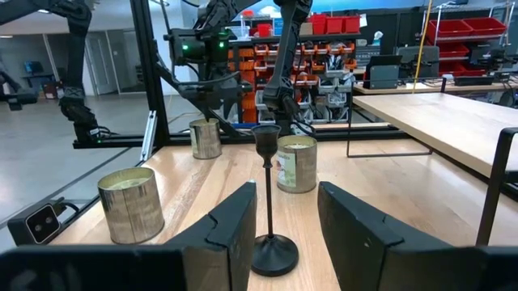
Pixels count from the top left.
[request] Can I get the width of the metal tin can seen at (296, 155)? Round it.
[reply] about 7cm
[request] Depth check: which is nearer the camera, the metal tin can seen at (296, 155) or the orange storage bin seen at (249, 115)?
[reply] the metal tin can
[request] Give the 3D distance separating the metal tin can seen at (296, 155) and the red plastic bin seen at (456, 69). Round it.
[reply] about 356cm
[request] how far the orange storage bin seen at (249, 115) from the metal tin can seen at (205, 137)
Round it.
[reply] about 219cm
